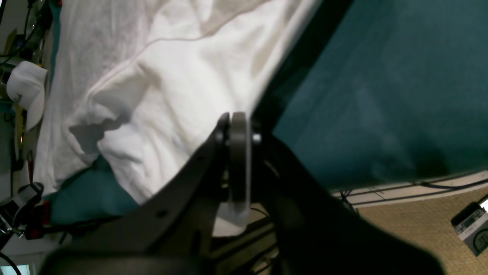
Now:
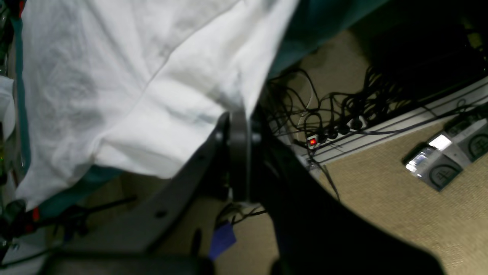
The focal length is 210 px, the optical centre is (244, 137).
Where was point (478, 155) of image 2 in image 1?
out of view
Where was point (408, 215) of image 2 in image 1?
out of view
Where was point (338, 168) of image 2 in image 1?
[373, 215]
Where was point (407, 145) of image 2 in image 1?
[460, 203]
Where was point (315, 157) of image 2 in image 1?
[349, 197]
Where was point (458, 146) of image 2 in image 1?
out of view
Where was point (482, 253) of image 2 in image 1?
out of view
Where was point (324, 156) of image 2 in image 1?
[359, 198]
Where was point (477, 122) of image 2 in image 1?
out of view
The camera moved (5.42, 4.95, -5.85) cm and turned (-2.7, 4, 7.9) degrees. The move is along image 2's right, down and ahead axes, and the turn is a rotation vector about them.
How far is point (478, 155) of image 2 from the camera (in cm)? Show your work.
Match in image 1: out of view, so can't triangulate
Estimated depth ≈ 56.2 cm
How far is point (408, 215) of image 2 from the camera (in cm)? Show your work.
Match in image 1: out of view, so can't triangulate
Estimated depth ≈ 66.7 cm
